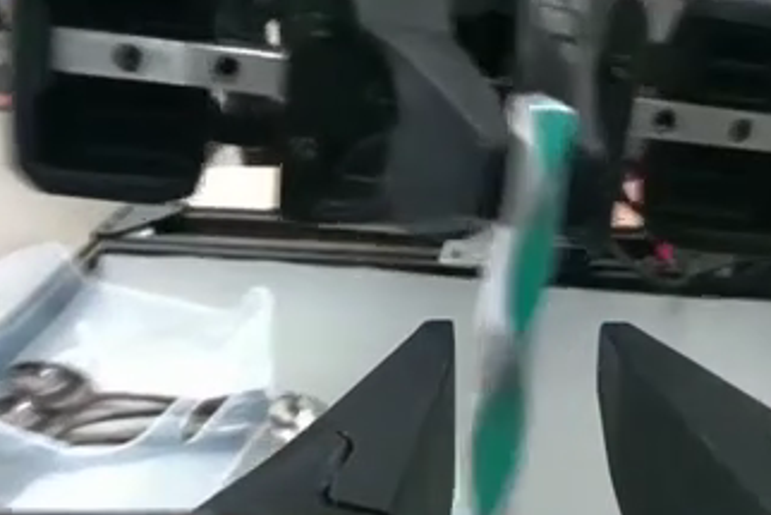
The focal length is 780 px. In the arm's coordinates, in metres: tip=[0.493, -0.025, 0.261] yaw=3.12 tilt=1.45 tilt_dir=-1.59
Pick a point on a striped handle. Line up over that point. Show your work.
Striped handle: pixel (518, 267)
Spot straight below the gripper: (531, 353)
Gap right in the picture ~ -0.002 m
Gap up in the picture ~ 0.000 m
Picture right, in the arm's axes = (cos(yaw), sin(yaw)) = (cos(3.12), sin(3.12)) = (-1.000, 0.022)
Picture up, in the arm's axes = (-sin(yaw), cos(yaw)) = (-0.022, -1.000)
Move = gap right * picture right + gap up * picture up = -0.002 * (-1.000, 0.022) + 0.000 * (-0.022, -1.000) = (0.002, 0.000) m
Target = tip + move = (0.493, -0.025) + (0.002, 0.000) = (0.495, -0.025) m
Length of the move = sqrt(0.002**2 + 0.000**2) = 0.002 m
Lined up to begin with (within 0.02 m)? 0.002 < 0.02, so yes
